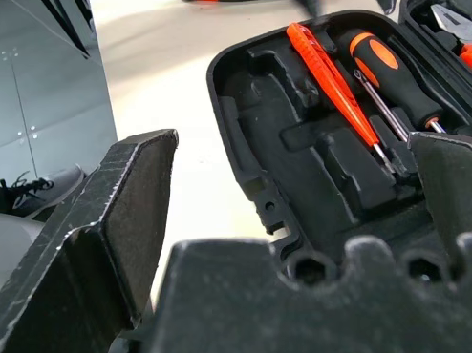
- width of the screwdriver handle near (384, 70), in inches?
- I'd say 0.9 inches.
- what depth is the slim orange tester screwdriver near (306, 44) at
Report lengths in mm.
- Close to 248 millimetres.
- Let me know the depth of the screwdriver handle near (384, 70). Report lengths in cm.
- Maybe 24.3 centimetres.
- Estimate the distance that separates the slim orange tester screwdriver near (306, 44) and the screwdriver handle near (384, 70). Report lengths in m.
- It's about 0.053 metres.
